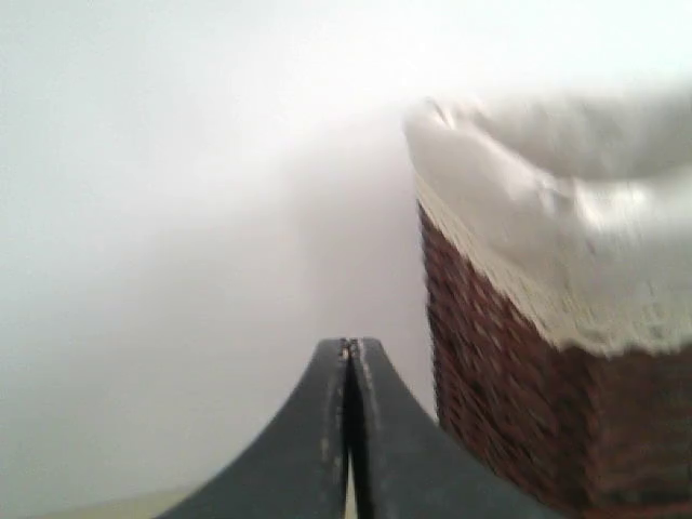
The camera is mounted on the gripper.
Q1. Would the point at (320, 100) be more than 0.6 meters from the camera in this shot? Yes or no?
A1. no

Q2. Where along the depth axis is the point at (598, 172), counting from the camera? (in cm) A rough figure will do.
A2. 45

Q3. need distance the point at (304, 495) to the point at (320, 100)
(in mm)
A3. 405

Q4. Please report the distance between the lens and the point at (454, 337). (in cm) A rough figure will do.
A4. 36

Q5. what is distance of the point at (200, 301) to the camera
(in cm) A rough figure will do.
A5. 49

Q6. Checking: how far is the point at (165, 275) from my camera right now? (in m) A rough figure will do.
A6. 0.48

